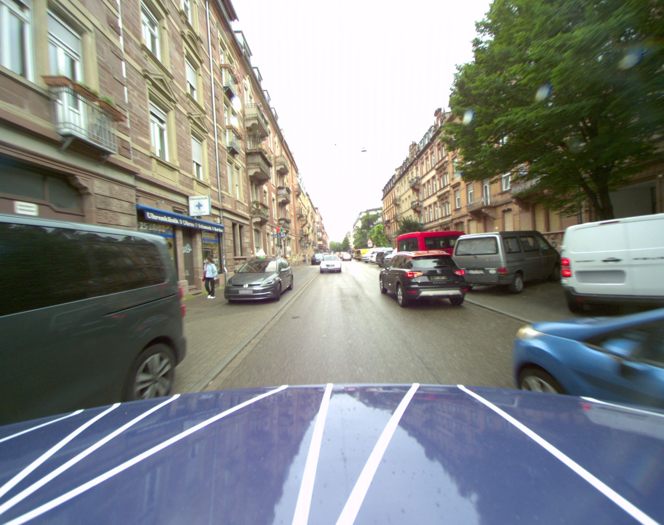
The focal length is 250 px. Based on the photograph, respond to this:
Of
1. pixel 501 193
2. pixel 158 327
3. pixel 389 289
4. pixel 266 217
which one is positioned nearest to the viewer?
pixel 158 327

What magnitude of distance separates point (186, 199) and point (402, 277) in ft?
29.2

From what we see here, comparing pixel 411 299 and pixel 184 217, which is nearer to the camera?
pixel 411 299

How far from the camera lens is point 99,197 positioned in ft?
20.5

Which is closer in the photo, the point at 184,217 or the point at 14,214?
the point at 14,214

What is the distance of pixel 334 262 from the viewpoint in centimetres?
2204

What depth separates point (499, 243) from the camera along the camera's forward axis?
7.62 m

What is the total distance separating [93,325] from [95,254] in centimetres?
61

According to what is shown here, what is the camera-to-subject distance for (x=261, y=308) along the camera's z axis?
820cm

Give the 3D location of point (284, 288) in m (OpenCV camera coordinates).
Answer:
(-1.77, 0.98, 9.66)

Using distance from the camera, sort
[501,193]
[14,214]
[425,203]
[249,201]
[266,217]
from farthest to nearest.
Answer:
[425,203], [501,193], [266,217], [249,201], [14,214]

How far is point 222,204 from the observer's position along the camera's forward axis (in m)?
13.2

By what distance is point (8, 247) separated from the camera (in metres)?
1.61

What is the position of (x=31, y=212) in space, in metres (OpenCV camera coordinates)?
(-5.97, -1.00, 5.02)

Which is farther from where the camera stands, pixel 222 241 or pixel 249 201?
pixel 249 201

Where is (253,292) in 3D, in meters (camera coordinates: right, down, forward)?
(-2.44, 0.92, 7.92)

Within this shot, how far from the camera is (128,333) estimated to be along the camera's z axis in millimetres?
2304

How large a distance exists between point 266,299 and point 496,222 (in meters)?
22.1

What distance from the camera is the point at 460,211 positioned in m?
28.5

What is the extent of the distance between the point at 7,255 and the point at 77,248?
474mm

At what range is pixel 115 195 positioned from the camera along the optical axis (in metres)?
6.69

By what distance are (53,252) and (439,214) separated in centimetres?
3627

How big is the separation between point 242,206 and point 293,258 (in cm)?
1889
